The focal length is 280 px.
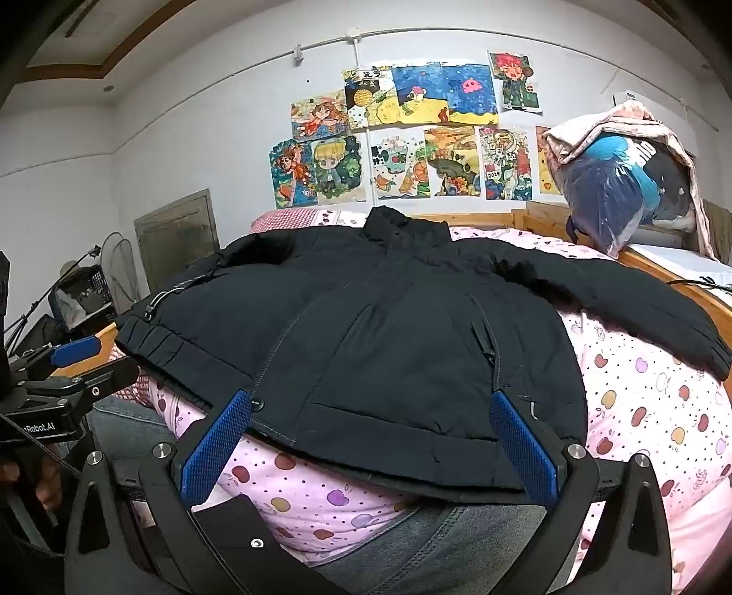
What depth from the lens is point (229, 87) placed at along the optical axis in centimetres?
102.9

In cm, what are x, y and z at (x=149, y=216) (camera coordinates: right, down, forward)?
(-144.8, -60.3, 138.3)

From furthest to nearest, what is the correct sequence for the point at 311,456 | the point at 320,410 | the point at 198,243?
the point at 198,243 > the point at 320,410 > the point at 311,456

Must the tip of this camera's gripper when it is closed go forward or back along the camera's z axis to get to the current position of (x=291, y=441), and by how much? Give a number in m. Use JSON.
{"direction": "forward", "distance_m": 0.043}

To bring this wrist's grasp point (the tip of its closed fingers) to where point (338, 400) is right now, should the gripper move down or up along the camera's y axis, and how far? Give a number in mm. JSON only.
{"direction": "down", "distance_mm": 31}

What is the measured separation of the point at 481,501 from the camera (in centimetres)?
13.7

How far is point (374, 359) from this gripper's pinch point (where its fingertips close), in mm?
107

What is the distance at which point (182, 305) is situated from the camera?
0.252 metres

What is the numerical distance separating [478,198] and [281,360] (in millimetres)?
1309

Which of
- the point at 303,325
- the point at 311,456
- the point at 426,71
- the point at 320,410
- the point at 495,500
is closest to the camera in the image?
the point at 495,500

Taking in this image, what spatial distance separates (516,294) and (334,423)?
0.842ft

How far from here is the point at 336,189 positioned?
50.38 inches

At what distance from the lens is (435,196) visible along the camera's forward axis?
125.4cm

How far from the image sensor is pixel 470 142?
111.5cm

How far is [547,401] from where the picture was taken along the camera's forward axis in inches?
7.24

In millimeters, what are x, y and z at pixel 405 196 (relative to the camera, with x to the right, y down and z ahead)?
(179, -531, 1267)

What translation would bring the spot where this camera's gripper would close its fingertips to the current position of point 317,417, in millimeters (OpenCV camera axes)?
(-37, 41, 58)

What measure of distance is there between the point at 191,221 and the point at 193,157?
1.268 ft

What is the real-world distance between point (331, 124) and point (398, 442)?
1.372m

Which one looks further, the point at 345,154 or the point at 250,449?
the point at 345,154

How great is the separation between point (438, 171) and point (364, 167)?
349 mm

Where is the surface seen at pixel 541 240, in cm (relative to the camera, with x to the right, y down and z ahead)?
(41.9, -16.1, 57.5)

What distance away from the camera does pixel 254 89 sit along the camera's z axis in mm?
1044

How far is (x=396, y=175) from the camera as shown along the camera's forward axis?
1227mm

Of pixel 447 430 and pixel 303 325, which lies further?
pixel 303 325

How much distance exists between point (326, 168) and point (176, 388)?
1.267 metres

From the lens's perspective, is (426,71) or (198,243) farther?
(198,243)
